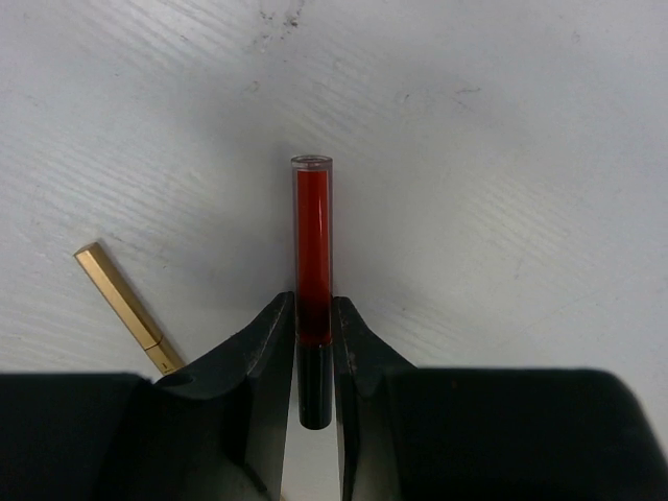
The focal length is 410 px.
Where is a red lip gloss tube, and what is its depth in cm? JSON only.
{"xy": [311, 245], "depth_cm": 12.6}
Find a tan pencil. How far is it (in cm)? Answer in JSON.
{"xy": [121, 302], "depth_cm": 13.4}
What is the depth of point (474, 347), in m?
0.171
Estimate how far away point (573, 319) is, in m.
0.176
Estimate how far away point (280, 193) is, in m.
0.134
